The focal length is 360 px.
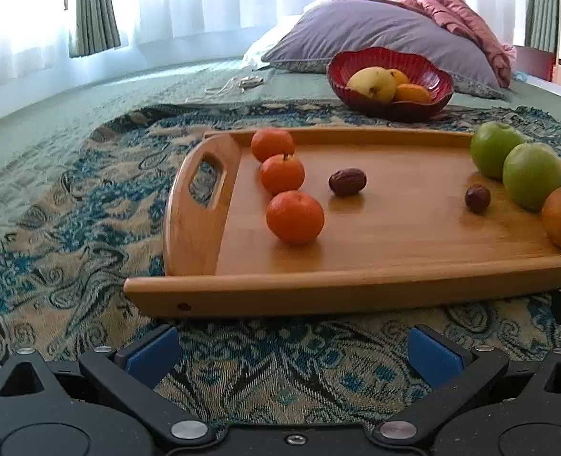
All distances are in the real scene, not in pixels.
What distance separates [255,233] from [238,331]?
7.9 centimetres

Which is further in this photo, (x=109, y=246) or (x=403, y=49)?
(x=403, y=49)

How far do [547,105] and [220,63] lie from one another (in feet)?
3.803

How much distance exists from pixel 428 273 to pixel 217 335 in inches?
4.33

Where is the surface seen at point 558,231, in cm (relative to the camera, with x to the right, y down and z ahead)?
(19.3, 0.1, 19.2)

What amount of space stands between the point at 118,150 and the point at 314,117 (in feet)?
0.892

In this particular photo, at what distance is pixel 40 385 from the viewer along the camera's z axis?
6.8 cm

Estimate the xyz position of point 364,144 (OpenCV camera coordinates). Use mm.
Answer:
(90, -90, 370)

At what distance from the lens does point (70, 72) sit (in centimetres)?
134.1

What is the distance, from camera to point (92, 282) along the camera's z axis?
0.189 meters

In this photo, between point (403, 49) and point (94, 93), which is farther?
point (94, 93)

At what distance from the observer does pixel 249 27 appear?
142.6 cm

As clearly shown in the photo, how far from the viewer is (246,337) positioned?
170mm

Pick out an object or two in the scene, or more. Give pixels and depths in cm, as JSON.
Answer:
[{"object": "wooden tray", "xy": [393, 284], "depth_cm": 16.5}, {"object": "purple pillow", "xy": [384, 30], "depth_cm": 83.1}, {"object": "red bowl", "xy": [390, 78], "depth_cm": 49.1}]

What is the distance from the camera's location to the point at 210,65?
1.306m

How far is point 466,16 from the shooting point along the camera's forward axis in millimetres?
845

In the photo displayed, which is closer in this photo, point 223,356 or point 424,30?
point 223,356

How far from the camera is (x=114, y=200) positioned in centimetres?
29.9
